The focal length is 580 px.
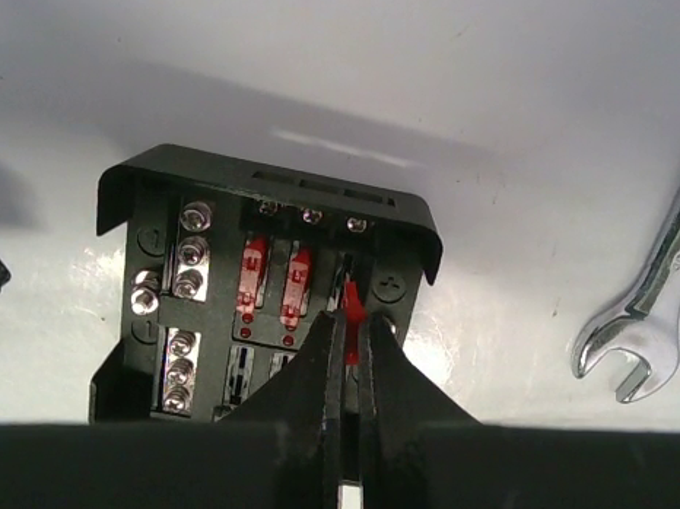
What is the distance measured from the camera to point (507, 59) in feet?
0.516

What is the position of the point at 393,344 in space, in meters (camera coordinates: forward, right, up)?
(0.115, 0.011, -0.018)

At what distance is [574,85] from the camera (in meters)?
0.158

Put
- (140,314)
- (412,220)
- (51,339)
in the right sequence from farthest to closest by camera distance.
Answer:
(51,339)
(140,314)
(412,220)

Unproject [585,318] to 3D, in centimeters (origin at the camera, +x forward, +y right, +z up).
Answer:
(18.3, 8.0, -2.1)

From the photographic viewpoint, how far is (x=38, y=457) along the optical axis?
3.3 cm

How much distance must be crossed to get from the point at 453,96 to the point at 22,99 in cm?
12.5

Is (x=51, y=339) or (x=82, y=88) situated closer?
(x=82, y=88)

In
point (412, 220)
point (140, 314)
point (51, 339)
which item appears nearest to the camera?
point (412, 220)

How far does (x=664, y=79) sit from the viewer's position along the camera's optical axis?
6.15 inches

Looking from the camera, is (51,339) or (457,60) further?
(51,339)

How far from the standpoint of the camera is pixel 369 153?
0.553 feet

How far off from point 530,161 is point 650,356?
0.076 m

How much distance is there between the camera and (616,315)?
0.178m

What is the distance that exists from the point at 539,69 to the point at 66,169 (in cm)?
14.2

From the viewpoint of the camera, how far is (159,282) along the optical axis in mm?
163

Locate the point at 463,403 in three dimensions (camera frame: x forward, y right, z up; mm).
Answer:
(197, 43, -52)

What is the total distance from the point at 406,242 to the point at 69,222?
10.7 centimetres

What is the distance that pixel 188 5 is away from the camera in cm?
15.8

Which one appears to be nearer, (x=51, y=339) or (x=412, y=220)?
(x=412, y=220)

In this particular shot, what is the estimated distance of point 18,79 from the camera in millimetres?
168

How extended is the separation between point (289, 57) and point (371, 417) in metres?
0.114

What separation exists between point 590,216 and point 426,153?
0.054 m
